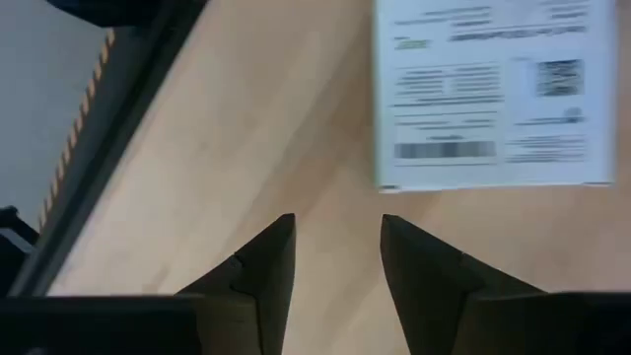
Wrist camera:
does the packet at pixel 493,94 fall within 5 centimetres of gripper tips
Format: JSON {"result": false}
